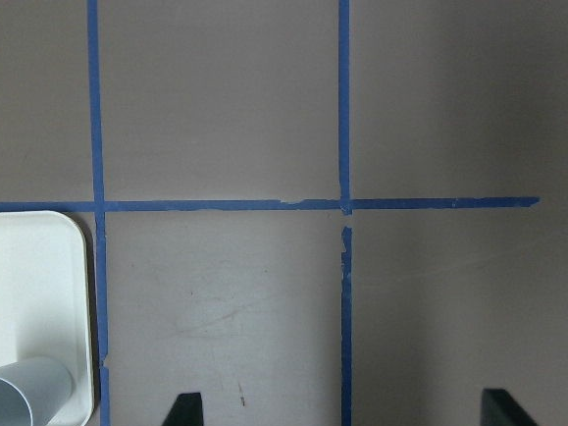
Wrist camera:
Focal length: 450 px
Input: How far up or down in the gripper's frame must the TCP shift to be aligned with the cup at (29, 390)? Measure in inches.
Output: It's 3.7 in down.
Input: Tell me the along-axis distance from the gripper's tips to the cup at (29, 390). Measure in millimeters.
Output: 214 mm.
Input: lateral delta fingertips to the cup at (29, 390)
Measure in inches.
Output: That's 9.6 in to the left.
